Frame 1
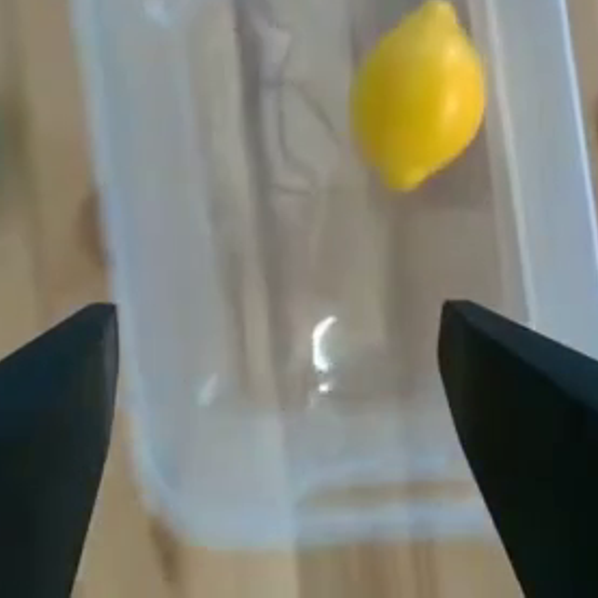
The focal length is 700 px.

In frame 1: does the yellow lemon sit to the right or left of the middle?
right
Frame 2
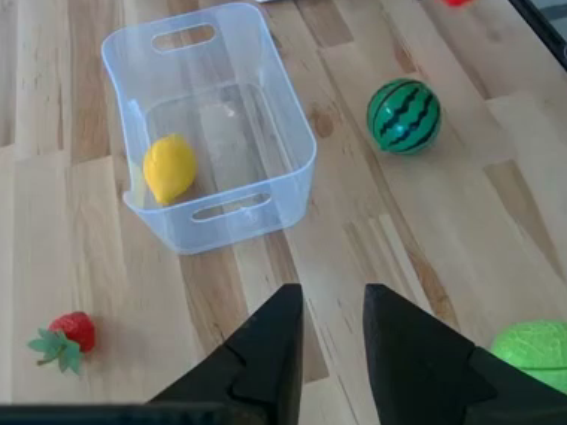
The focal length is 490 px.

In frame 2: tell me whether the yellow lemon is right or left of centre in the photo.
left
